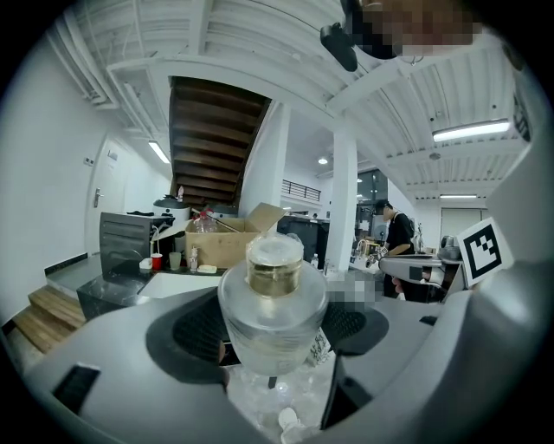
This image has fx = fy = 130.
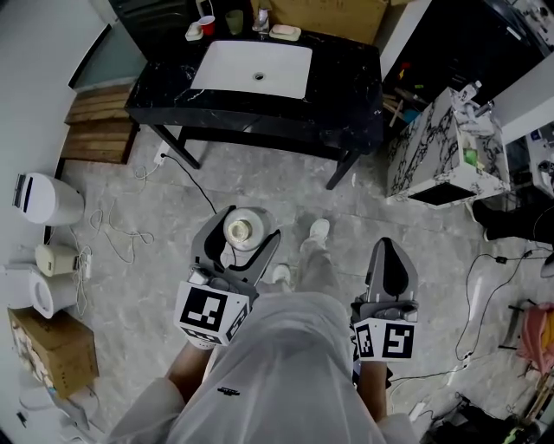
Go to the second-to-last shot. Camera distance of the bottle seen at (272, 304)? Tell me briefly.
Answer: 0.07 metres from the camera.
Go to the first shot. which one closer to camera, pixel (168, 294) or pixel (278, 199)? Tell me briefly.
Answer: Pixel (168, 294), by the look of it.
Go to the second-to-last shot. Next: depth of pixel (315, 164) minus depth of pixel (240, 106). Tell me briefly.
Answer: Roughly 5.19 metres farther from the camera.
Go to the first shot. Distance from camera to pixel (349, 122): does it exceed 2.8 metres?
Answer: No
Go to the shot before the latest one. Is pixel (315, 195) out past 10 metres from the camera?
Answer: No
